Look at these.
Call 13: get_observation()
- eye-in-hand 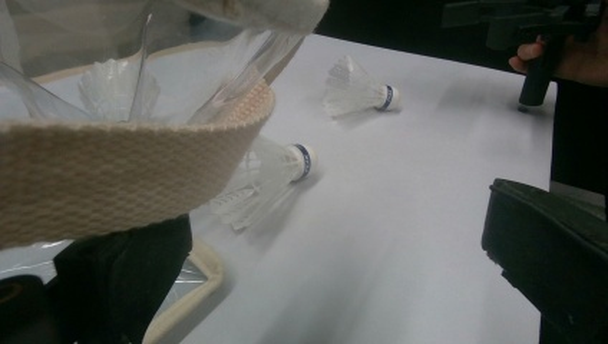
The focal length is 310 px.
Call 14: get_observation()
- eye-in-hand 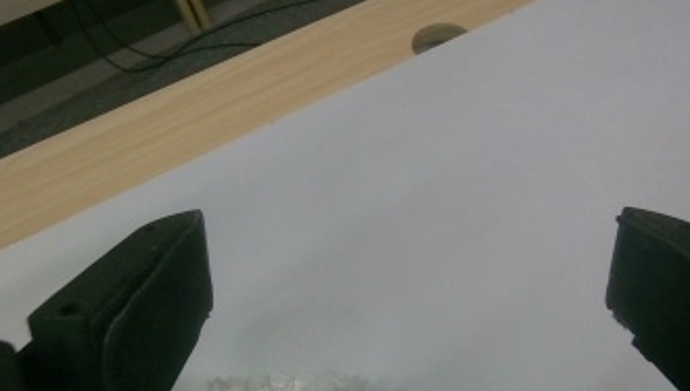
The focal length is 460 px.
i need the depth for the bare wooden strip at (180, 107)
The depth is 35.6 cm.
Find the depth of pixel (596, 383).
Somewhere near 20.1 cm.
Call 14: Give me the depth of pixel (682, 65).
That's 29.4 cm.
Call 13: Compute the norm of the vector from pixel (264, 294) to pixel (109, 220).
~11.2 cm
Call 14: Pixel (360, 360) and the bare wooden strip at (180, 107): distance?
About 24.2 cm.
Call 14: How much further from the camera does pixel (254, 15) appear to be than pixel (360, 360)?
Something like 123.1 cm.
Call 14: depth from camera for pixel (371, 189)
The depth is 27.1 cm.
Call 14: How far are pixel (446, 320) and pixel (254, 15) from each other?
My estimate is 141.8 cm.
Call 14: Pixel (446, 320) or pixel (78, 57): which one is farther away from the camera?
Pixel (78, 57) is further.
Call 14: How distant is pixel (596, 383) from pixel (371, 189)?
I'd say 15.2 cm.
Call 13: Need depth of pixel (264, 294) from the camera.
About 15.7 cm.
